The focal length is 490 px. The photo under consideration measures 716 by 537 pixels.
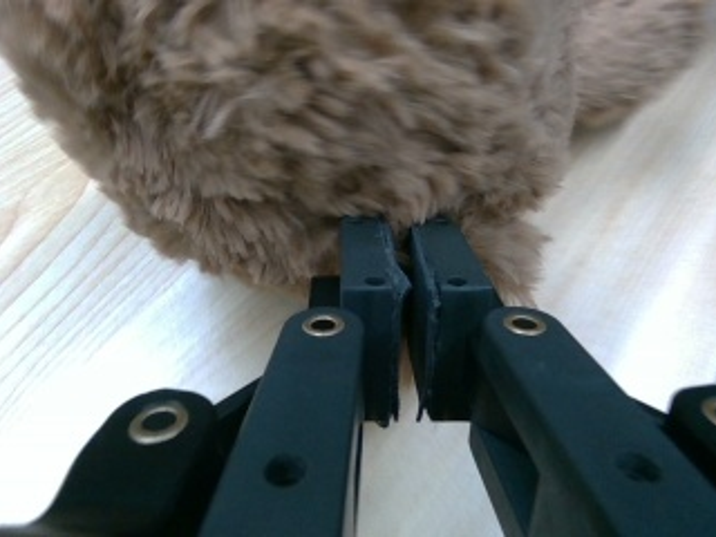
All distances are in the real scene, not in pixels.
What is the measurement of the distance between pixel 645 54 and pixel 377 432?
191mm

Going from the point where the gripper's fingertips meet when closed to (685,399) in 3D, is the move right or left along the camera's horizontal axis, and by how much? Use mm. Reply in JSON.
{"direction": "right", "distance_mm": 36}

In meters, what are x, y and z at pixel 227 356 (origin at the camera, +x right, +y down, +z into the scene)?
(-0.046, 0.031, 0.171)

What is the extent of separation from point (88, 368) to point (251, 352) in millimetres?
57

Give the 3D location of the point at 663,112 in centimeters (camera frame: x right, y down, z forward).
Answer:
(14.5, -7.4, 22.7)

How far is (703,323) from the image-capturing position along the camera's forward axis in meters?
0.173

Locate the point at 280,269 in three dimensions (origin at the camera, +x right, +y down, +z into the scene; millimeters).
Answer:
(-19, 0, 119)

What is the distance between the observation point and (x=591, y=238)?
0.633 feet

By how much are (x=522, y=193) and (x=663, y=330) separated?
3.85 inches

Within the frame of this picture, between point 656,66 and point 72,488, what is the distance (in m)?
0.246

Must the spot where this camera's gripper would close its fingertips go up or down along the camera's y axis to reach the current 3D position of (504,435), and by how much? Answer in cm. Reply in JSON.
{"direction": "down", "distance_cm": 3.1}

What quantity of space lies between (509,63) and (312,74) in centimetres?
4.0

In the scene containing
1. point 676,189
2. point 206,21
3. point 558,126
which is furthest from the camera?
point 676,189

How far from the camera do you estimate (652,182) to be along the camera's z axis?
20.7 cm

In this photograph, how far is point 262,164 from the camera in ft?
0.329

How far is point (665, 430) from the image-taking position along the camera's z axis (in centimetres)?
6.2

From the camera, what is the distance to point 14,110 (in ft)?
0.779

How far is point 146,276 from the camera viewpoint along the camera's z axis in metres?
0.188

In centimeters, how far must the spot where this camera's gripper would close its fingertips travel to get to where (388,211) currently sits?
0.8

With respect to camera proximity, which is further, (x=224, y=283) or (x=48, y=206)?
(x=48, y=206)

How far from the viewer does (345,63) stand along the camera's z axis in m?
0.091

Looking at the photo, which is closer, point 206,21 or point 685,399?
point 685,399

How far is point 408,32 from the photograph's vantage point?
92mm

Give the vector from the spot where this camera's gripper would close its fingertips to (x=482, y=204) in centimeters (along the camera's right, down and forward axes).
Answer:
(2.3, -1.1, 0.8)

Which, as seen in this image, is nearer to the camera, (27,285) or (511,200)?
(511,200)

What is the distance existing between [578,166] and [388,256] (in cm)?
15.6

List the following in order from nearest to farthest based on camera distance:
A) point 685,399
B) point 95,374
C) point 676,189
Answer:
point 685,399
point 95,374
point 676,189
